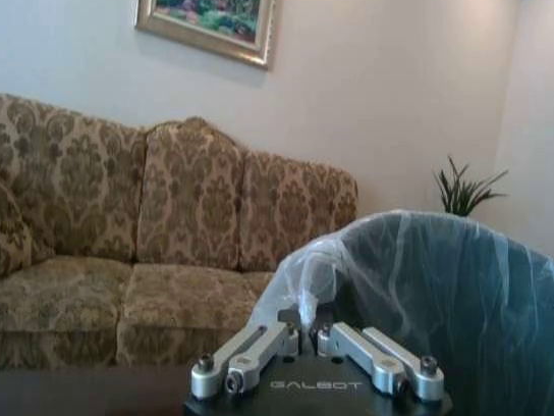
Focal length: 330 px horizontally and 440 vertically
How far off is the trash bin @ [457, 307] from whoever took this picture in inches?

9.6 in.

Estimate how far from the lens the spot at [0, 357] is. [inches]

40.4 in.

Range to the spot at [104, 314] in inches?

46.1 in.

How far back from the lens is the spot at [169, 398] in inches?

29.6 in.

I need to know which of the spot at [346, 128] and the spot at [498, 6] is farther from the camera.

The spot at [498, 6].

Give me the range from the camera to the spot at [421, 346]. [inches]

9.5 in.

